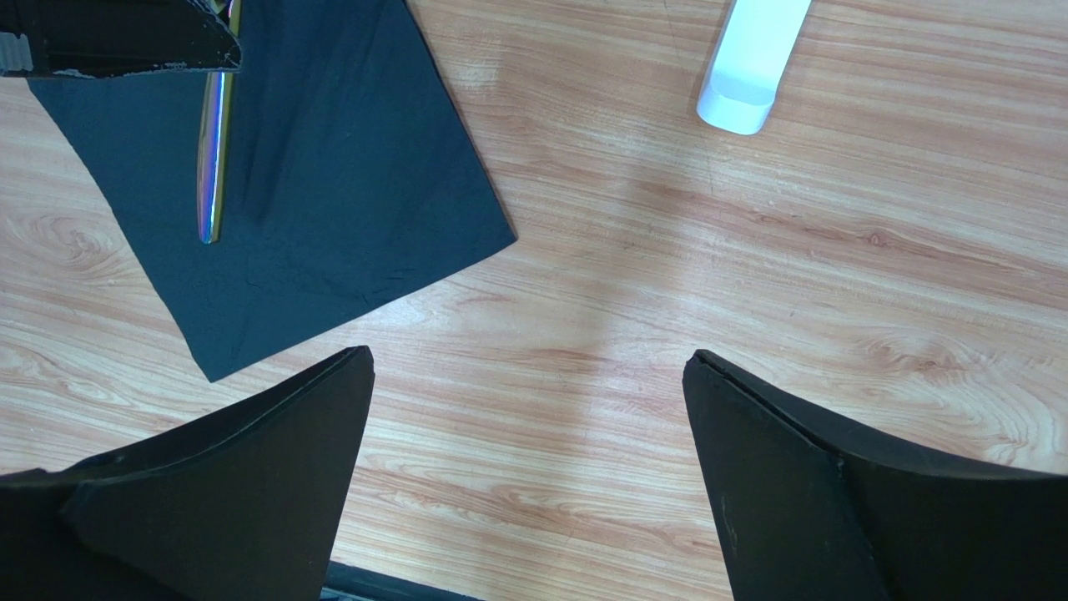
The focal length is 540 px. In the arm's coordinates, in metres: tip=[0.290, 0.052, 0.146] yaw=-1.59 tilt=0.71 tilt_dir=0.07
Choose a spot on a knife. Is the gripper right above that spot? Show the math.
Knife: at (213, 162)
Spot straight below the gripper: (549, 287)
Gap right in the image ~ -0.166 m
Gap up in the image ~ 0.066 m
Image right, in the arm's axes = (cos(yaw), sin(yaw)) = (cos(-1.59), sin(-1.59)) = (-0.019, -1.000)
Image up, in the arm's axes = (-sin(yaw), cos(yaw)) = (1.000, -0.019)
Move = gap right * image right + gap up * image up = -0.166 * (-0.019, -1.000) + 0.066 * (1.000, -0.019) = (0.069, 0.165) m
New position = tip + move = (0.290, 0.052) + (0.069, 0.165) = (0.359, 0.217) m
Length of the move = sqrt(0.069**2 + 0.165**2) = 0.179 m
Lined up (within 0.02 m)? 0.179 >= 0.02, so no
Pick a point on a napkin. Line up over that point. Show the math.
Napkin: at (352, 162)
Spot straight below the gripper: (549, 287)
Gap right in the image ~ -0.100 m
Gap up in the image ~ 0.065 m
Image right, in the arm's axes = (cos(yaw), sin(yaw)) = (cos(-1.59), sin(-1.59)) = (-0.019, -1.000)
Image up, in the arm's axes = (-sin(yaw), cos(yaw)) = (1.000, -0.019)
Move = gap right * image right + gap up * image up = -0.100 * (-0.019, -1.000) + 0.065 * (1.000, -0.019) = (0.067, 0.099) m
New position = tip + move = (0.290, 0.052) + (0.067, 0.099) = (0.357, 0.151) m
Length of the move = sqrt(0.067**2 + 0.099**2) = 0.120 m
Lined up before the move (within 0.02 m)? 0.120 >= 0.02, so no
